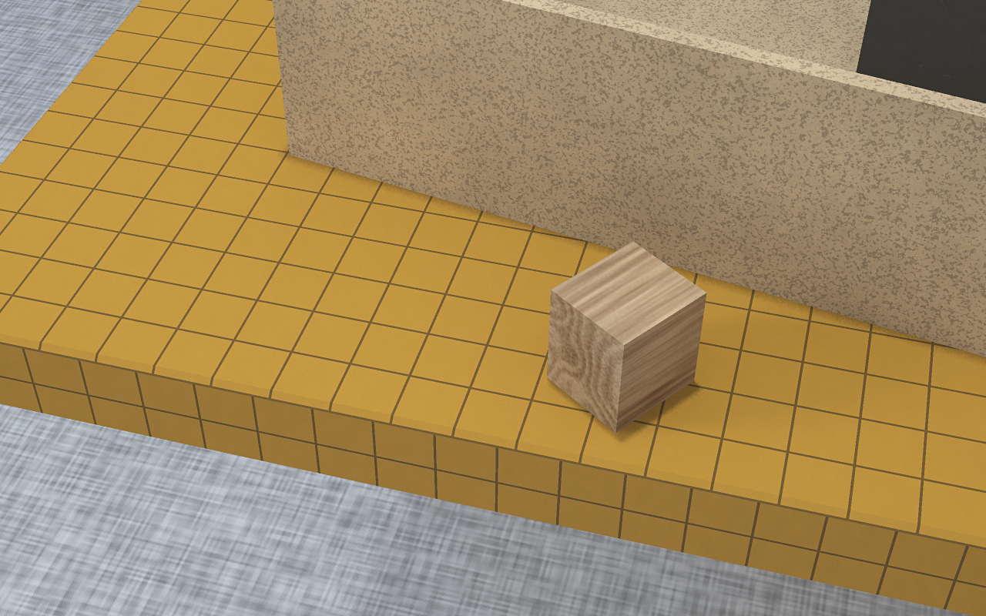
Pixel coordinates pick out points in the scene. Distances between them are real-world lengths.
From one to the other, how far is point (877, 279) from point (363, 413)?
0.145 m

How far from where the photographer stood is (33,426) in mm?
1529

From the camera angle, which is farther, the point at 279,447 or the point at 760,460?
the point at 279,447

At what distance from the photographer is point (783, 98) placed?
1.242 feet

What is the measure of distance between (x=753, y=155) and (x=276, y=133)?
164mm

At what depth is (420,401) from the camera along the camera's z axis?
0.390m

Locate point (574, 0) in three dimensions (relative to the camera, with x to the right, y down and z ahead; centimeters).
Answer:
(3.0, -11.2, 53.3)

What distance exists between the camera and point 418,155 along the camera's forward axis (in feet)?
1.461

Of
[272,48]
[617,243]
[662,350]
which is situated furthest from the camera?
[272,48]

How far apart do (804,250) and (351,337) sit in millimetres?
128

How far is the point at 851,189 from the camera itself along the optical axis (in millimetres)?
388

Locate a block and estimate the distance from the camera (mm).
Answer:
(624, 335), 363 mm

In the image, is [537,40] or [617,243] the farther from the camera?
[617,243]

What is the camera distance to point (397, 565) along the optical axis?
55.16 inches

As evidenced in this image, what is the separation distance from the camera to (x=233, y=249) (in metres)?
0.435

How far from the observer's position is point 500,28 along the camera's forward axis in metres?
0.403

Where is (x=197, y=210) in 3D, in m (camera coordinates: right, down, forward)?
(-0.090, -0.030, 0.448)

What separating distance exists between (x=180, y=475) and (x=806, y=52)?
109.2cm
